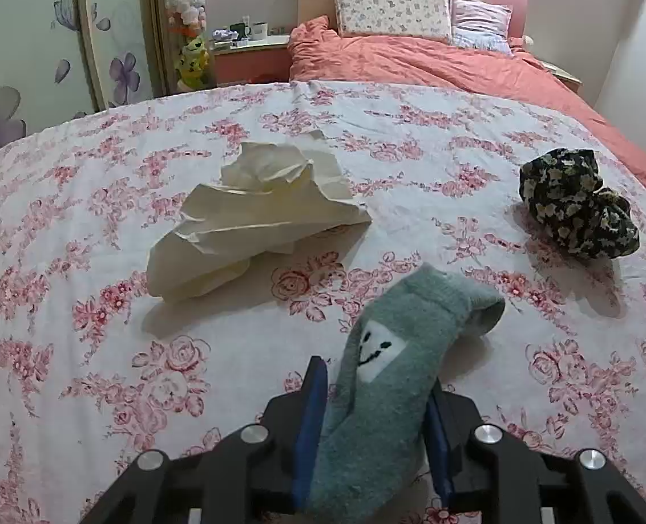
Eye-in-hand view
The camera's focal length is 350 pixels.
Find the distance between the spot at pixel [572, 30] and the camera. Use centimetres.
173.5 cm

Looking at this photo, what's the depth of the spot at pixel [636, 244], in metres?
0.139 m

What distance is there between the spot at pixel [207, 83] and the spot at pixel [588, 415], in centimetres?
223.7 cm

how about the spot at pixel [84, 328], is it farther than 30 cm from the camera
no

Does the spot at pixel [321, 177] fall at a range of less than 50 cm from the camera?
yes

